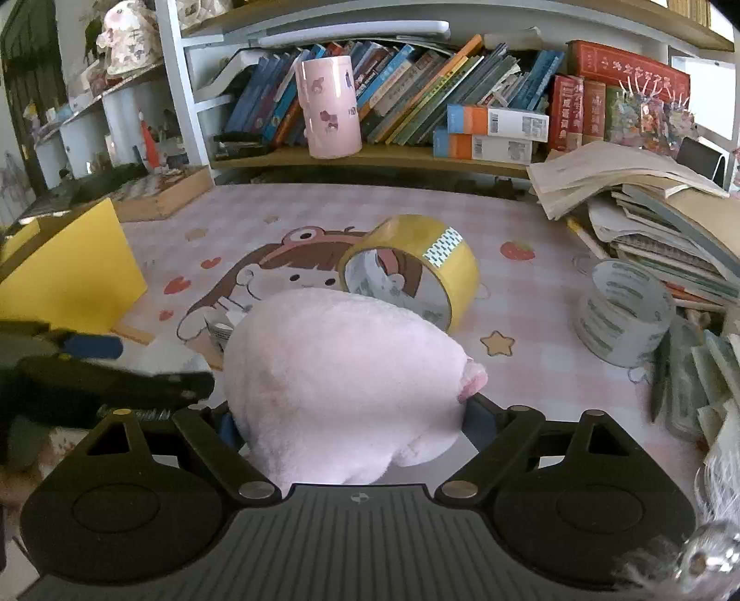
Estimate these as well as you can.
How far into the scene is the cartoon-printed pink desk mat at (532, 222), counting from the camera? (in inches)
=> around 14.5 in
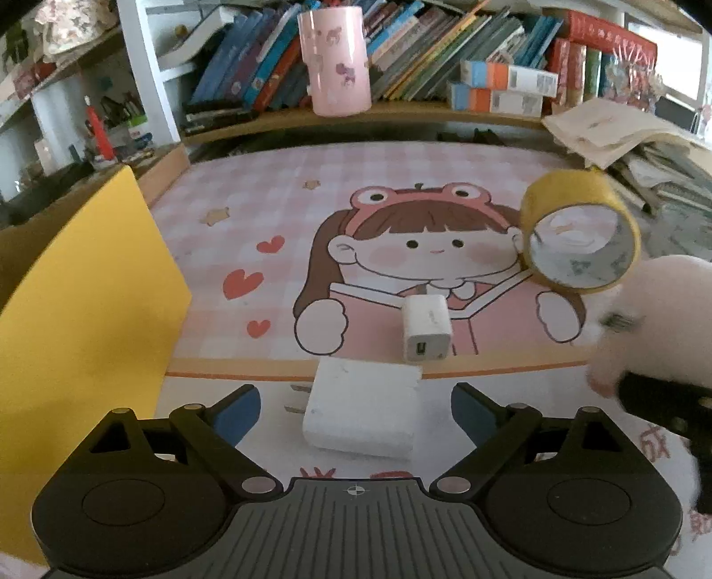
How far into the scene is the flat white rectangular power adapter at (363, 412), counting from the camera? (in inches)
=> around 5.5 in
